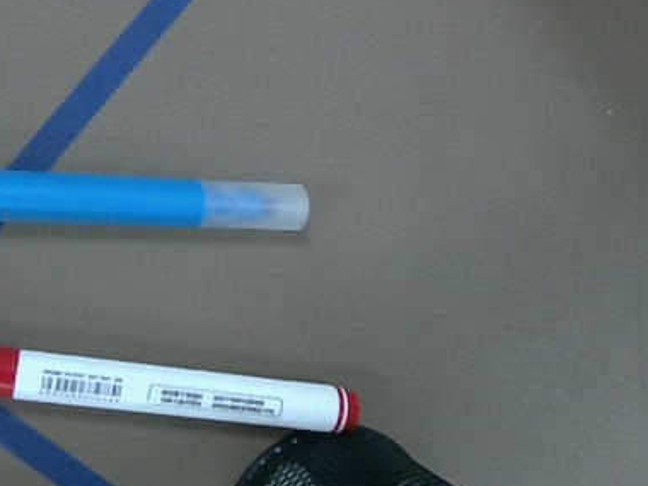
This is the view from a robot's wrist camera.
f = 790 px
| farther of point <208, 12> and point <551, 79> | Point <551, 79>. |
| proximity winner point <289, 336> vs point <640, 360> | Point <289, 336>. |
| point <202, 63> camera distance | 26 cm. |
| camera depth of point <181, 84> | 25 cm. |
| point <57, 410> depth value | 24 cm. |
